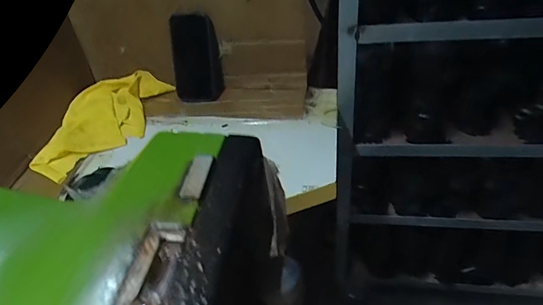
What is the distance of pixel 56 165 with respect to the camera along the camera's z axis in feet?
2.310

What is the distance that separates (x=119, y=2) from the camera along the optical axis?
0.816 m

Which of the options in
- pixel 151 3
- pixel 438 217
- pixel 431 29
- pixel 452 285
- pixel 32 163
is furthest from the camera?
pixel 452 285

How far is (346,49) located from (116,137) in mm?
473

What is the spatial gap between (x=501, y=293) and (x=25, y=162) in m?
1.192

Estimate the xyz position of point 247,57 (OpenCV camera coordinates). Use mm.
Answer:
(-61, -236, 967)

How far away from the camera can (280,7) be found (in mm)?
826

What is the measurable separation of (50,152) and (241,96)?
15.43 inches

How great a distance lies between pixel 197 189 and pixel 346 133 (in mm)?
726

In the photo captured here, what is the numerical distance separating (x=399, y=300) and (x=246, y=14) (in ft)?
3.037

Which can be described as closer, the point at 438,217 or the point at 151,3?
the point at 151,3

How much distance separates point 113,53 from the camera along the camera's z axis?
0.884 m

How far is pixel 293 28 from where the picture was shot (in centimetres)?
87.2

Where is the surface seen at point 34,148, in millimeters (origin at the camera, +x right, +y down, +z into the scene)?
(-456, -8, 748)

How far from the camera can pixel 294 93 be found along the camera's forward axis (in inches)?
32.18

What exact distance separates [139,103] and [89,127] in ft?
0.377

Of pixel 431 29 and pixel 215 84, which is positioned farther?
pixel 215 84

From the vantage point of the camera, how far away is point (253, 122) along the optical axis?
0.765 metres

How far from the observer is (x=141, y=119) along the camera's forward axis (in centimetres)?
80.6

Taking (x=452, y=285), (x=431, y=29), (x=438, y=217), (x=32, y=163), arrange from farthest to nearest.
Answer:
(x=452, y=285) → (x=438, y=217) → (x=32, y=163) → (x=431, y=29)

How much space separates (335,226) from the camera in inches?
42.24

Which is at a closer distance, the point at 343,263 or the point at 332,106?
the point at 332,106

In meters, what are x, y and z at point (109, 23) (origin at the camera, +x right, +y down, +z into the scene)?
(-0.351, -0.282, 0.845)
